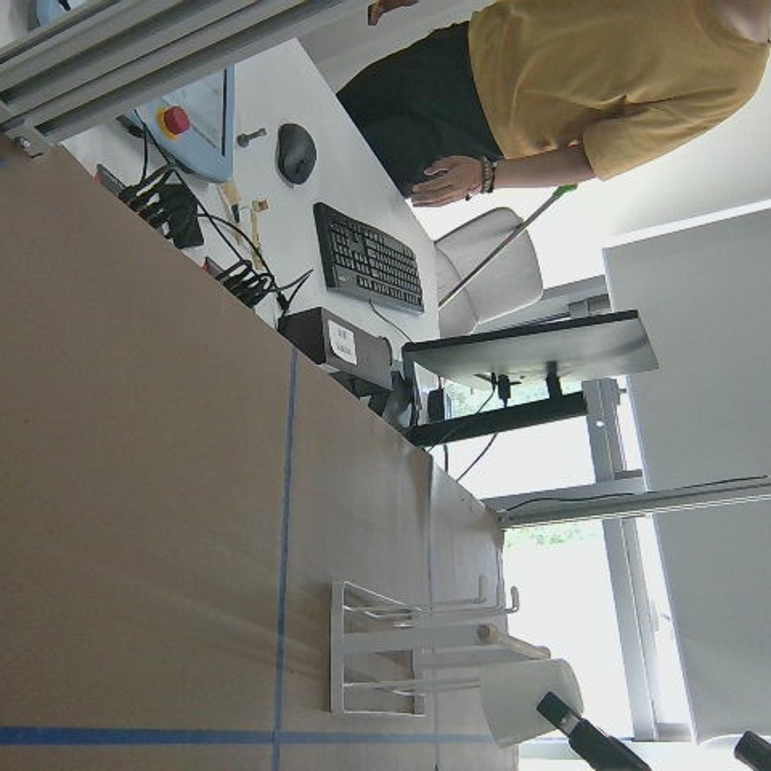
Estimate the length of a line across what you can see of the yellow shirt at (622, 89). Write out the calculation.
Real span ≈ 52.7 cm
Edge pixels: (477, 89), (755, 89)
Apparent span = 755 − 477 = 278 px
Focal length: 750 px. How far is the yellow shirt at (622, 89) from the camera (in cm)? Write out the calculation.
Distance = focal length × real span / apparent span = 750 × 52.7 / 278 = 142.2 cm
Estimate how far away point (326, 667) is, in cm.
76.7
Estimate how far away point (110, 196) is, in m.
0.60
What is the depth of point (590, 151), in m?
1.54
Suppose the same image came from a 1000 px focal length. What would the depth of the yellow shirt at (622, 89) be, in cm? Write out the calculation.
Distance = focal length × real span / apparent span = 1000 × 52.7 / 278 = 189.6 cm
